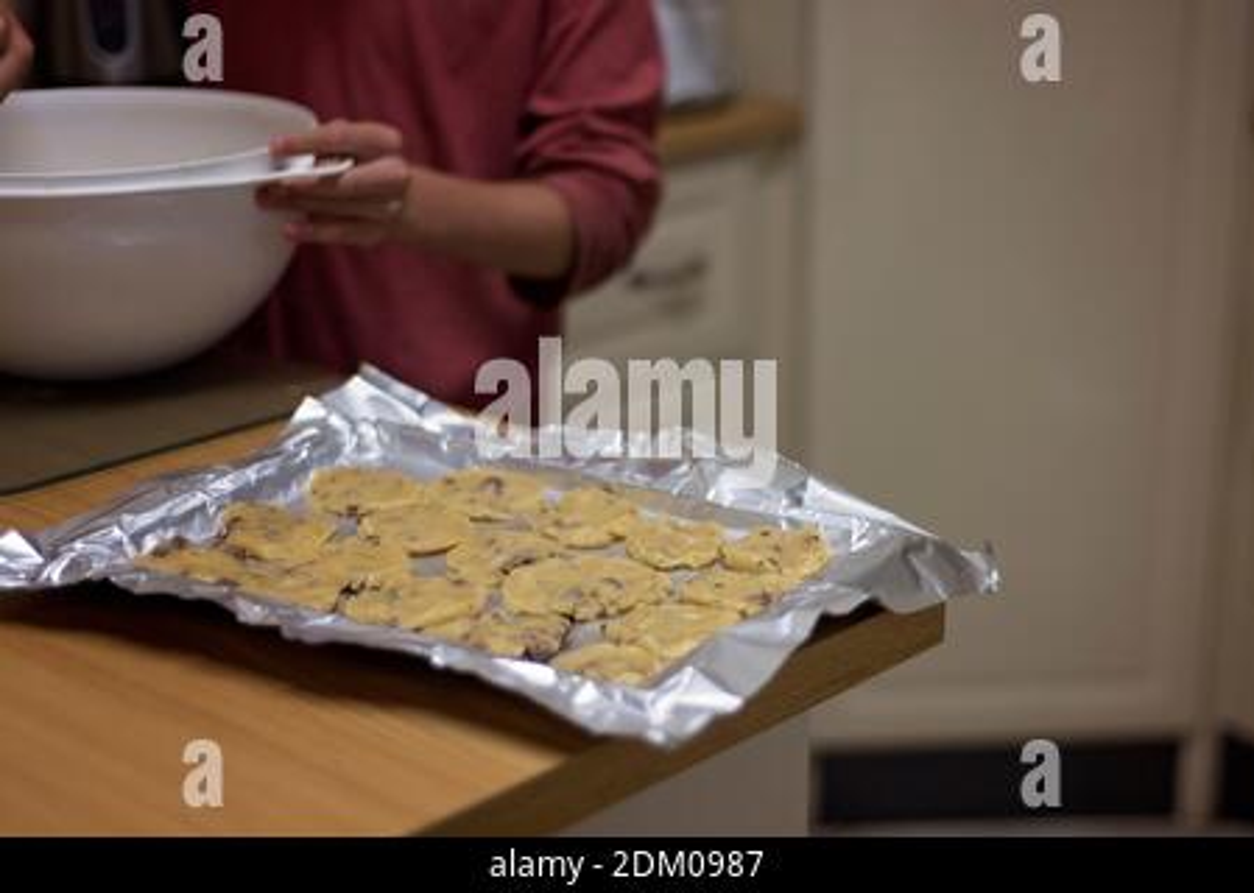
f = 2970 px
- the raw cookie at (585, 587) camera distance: 4.1 feet.
